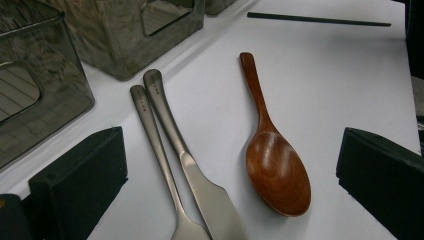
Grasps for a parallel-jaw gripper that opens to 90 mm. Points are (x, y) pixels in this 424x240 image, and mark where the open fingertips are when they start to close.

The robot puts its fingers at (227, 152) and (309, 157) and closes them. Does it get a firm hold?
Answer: Yes

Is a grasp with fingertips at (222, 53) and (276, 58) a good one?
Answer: No

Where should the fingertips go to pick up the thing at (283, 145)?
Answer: [[243, 114], [278, 115]]

